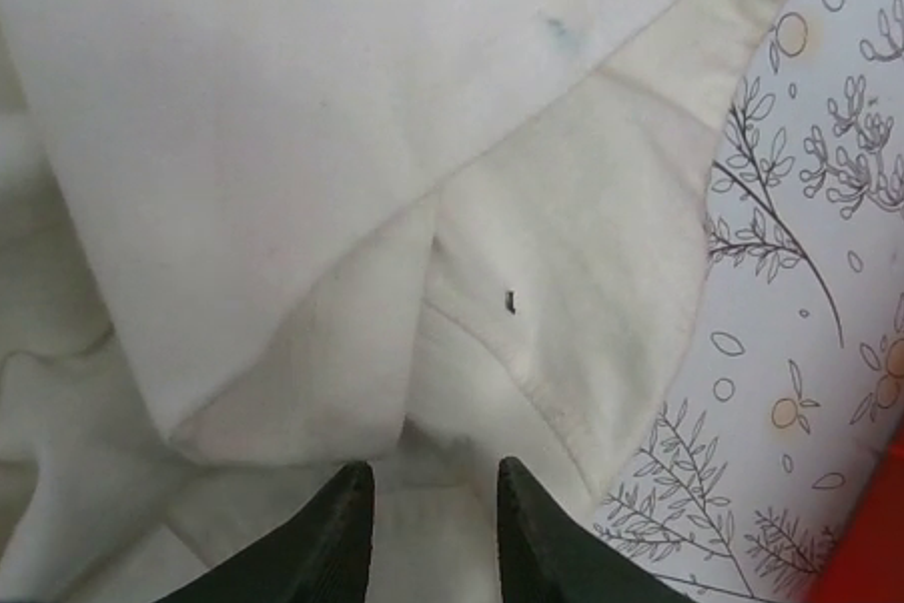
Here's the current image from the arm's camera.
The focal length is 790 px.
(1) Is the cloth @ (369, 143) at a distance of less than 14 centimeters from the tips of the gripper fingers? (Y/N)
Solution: Y
